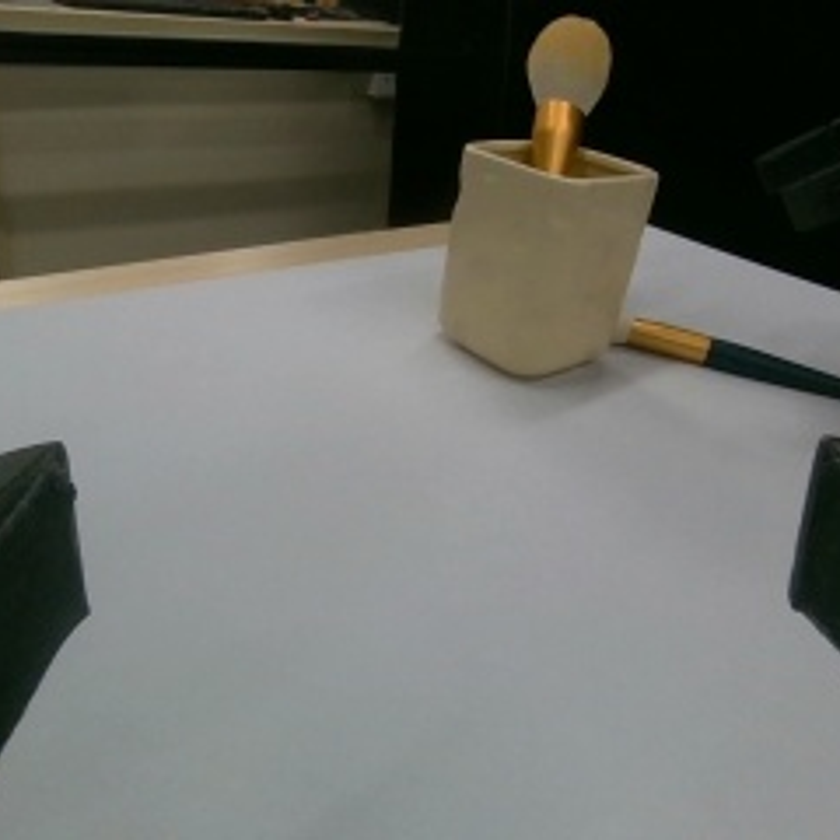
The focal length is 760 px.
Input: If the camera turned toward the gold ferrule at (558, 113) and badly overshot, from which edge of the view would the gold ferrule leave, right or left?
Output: left
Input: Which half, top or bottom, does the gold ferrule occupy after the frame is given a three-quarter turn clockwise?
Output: top
